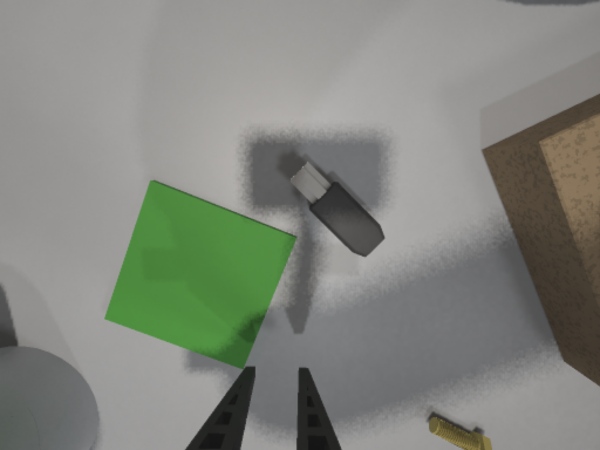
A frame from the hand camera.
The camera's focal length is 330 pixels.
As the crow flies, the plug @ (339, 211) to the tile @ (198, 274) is seven centimetres.
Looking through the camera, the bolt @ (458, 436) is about sixteen centimetres away.
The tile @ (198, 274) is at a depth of fifteen centimetres.
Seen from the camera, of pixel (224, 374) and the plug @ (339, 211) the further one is pixel (224, 374).
